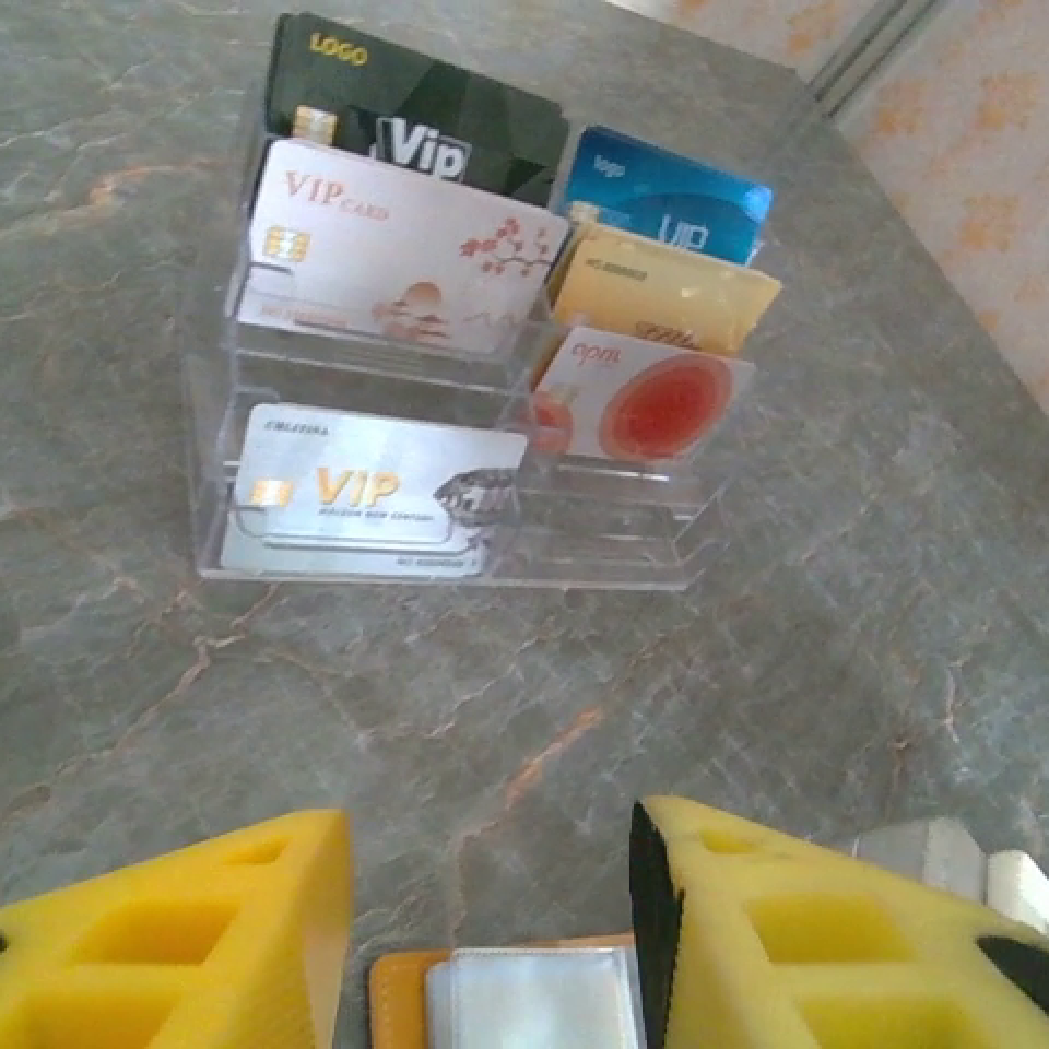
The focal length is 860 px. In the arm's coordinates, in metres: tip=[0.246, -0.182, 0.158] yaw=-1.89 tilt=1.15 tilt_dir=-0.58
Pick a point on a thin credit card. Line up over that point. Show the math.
Thin credit card: at (355, 92)
Where the gripper would land: (179, 999)
Gap right in the image ≈ -0.020 m (as if seen from straight overhead; perspective puts the point's pixel right of the landing spot)
Gap up in the image ≈ 0.208 m
Image right, in the arm's axes = (cos(yaw), sin(yaw)) = (cos(-1.89), sin(-1.89)) = (-0.314, -0.949)
Image up, in the arm's axes = (-sin(yaw), cos(yaw)) = (0.949, -0.314)
Move = gap right × image right + gap up × image up = -0.020 × (-0.314, -0.949) + 0.208 × (0.949, -0.314) = (0.204, -0.046) m
Target = tip + move = (0.246, -0.182) + (0.204, -0.046) = (0.450, -0.228) m
Length of the move = √(0.204² + (-0.046)²) = 0.209 m
Lined up to begin with (within 0.02 m)? 0.209 ≥ 0.02, so no
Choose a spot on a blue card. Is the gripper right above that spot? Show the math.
Blue card: at (647, 191)
Where the gripper would land: (179, 999)
Gap right in the image ≈ 0.085 m
Gap up in the image ≈ 0.238 m
Image right, in the arm's axes = (cos(yaw), sin(yaw)) = (cos(-1.89), sin(-1.89)) = (-0.314, -0.949)
Image up, in the arm's axes = (-sin(yaw), cos(yaw)) = (0.949, -0.314)
Move = gap right × image right + gap up × image up = 0.085 × (-0.314, -0.949) + 0.238 × (0.949, -0.314) = (0.199, -0.155) m
Target = tip + move = (0.246, -0.182) + (0.199, -0.155) = (0.445, -0.337) m
Length of the move = √(0.199² + (-0.155)²) = 0.252 m
Lined up (within 0.02 m)? 0.252 ≥ 0.02, so no
